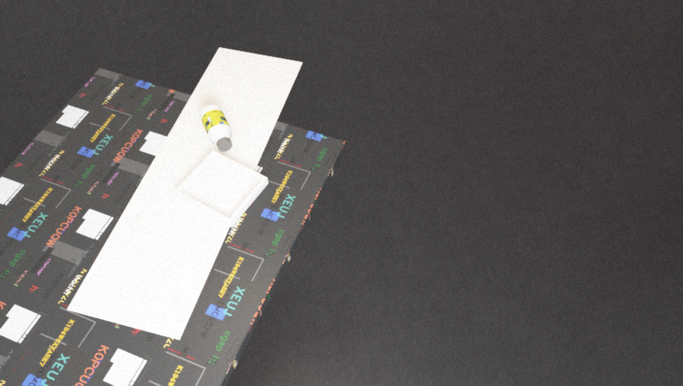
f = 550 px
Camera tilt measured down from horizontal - 55 deg
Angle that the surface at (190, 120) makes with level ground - 0 deg
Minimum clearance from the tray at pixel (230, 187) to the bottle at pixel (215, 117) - 0.6 centimetres
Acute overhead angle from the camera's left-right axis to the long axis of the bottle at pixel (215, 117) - 65 deg
